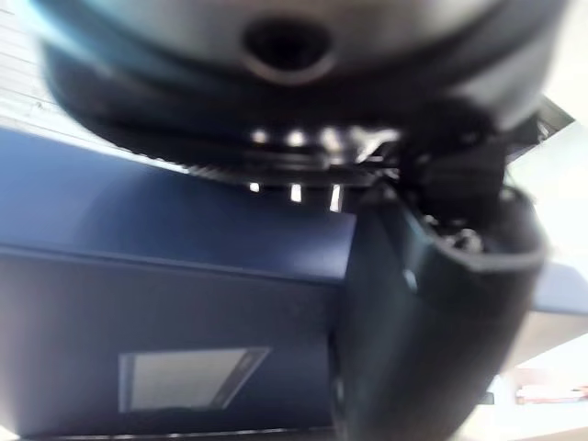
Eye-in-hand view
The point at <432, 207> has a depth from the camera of 5.1 cm.
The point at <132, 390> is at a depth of 9.5 cm.
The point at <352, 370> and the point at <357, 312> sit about 1.5 cm from each other.
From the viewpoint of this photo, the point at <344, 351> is 7.0 cm away.
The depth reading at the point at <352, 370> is 6.6 cm.
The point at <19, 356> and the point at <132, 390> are 3.4 cm apart.
